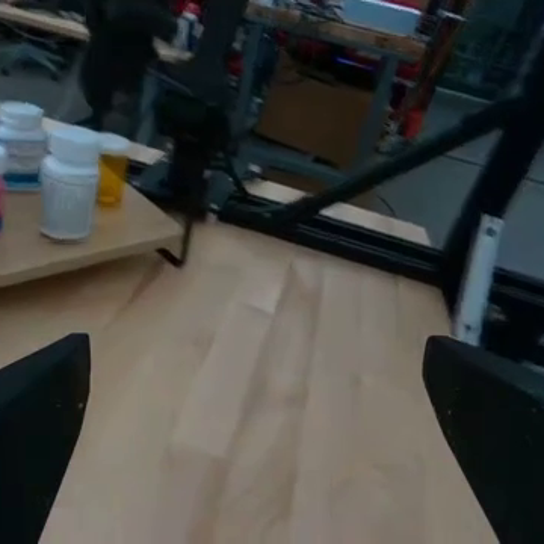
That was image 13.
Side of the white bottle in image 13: left.
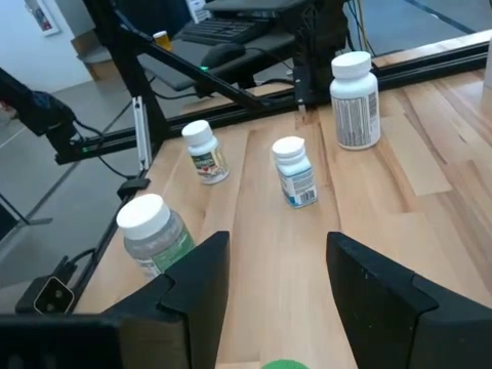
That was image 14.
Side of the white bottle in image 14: right.
